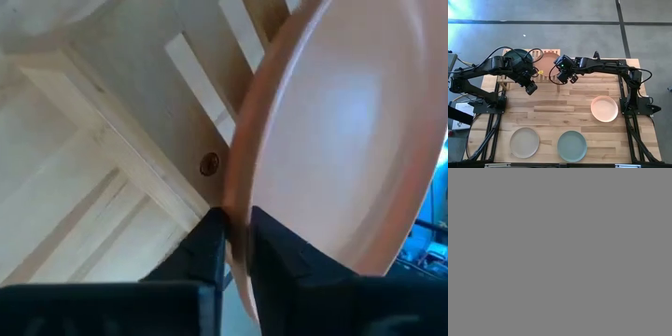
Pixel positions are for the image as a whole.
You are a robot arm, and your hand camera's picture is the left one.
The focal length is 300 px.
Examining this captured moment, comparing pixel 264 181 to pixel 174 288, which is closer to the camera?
pixel 174 288

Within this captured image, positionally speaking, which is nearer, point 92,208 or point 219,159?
point 219,159

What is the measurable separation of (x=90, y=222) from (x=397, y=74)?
0.25 metres

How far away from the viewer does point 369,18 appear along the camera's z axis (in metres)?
0.14

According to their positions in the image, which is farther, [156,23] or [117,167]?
[117,167]

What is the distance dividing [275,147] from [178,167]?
0.155 feet

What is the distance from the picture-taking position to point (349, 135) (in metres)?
0.17

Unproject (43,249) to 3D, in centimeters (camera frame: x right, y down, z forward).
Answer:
(-14.9, 6.7, 24.0)

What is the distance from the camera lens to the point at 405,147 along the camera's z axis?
0.685 feet

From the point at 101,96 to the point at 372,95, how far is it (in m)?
0.14

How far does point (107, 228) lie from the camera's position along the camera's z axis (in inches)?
10.73

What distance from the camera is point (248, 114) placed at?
0.10 m

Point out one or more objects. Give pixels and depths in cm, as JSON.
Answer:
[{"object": "round peach-pink plate", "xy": [352, 122], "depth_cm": 16.5}]

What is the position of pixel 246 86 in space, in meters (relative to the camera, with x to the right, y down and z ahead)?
(0.008, -0.029, 0.110)

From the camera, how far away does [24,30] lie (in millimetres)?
194

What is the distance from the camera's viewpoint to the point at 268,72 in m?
0.10

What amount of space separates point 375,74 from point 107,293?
172mm

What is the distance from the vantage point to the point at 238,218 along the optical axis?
9.7 cm
